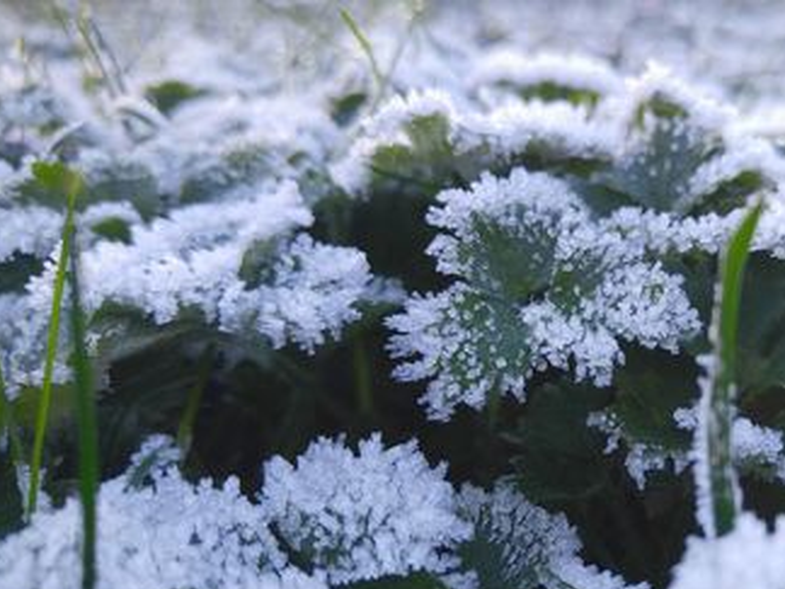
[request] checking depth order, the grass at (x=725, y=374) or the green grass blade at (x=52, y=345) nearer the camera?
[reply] The grass.
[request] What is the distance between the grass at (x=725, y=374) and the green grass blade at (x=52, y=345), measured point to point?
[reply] 0.097 metres.
